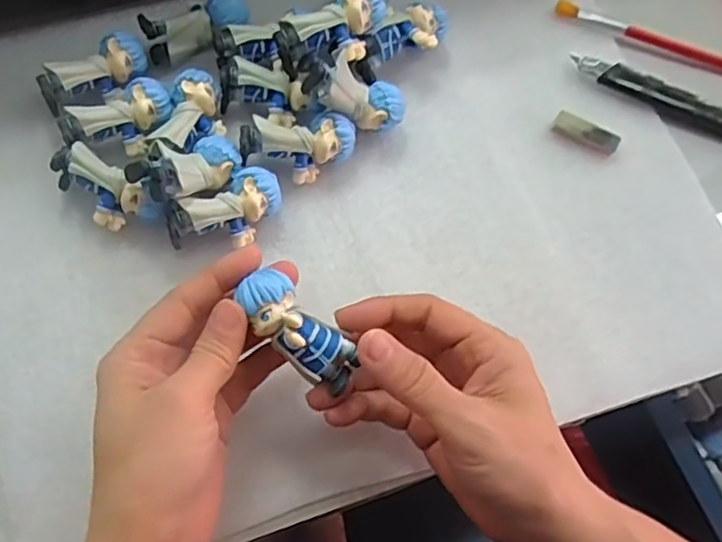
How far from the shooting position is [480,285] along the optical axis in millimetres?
361

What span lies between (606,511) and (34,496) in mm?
248

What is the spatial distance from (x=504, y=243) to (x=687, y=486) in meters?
0.27

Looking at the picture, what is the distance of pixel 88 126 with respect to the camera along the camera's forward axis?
0.33 metres

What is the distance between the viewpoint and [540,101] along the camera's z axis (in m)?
0.41

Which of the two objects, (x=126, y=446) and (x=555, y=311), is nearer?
(x=126, y=446)

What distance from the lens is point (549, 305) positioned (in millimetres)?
365

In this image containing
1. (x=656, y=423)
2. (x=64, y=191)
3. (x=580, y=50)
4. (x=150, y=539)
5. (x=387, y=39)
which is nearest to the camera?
(x=150, y=539)

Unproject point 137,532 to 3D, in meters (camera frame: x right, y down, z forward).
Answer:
(-0.079, 0.092, 0.214)

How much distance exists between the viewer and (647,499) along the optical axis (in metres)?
0.55

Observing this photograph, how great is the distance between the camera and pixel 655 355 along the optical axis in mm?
358

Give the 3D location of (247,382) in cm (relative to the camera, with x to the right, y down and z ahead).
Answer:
(-5.2, 5.1, 28.7)

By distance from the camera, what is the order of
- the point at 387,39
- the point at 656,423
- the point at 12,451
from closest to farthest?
1. the point at 12,451
2. the point at 387,39
3. the point at 656,423

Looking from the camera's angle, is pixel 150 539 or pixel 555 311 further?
pixel 555 311

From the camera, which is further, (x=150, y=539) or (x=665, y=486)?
(x=665, y=486)

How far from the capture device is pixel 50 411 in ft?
0.95

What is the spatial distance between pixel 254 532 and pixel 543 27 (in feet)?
1.14

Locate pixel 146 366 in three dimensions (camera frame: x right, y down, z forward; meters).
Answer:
(-0.085, 0.038, 0.245)

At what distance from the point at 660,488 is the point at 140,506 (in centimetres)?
44.7

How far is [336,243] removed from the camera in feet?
1.17

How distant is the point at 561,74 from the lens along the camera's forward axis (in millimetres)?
420

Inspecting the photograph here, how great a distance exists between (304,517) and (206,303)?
117 mm

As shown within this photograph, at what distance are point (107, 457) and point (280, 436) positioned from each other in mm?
101
